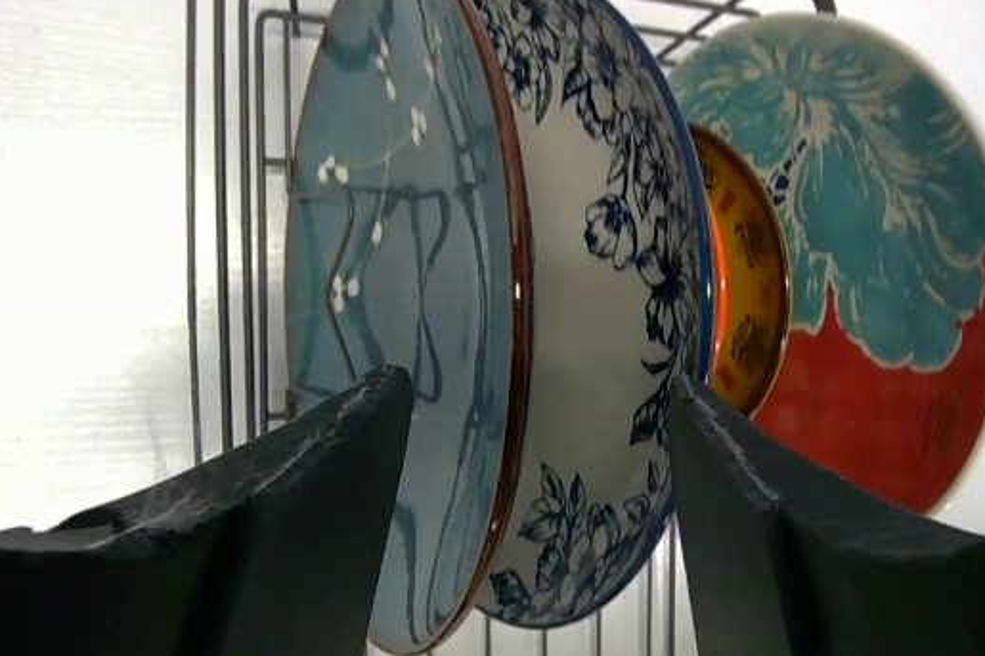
> The gripper needs to line up with the small orange-rimmed plate located at (748, 240); what side-to-side move does that take?
The off-center distance of the small orange-rimmed plate located at (748, 240) from the gripper centerline is 7.7 cm to the right.
> does the white floral plate located at (609, 153) fall within 5.7 cm of gripper tips
No.
> how far forward along the tool axis is the small orange-rimmed plate located at (748, 240) relative to the finger tips
In the gripper's forward direction, the gap from the tips to the small orange-rimmed plate located at (748, 240) measures 12.6 cm.
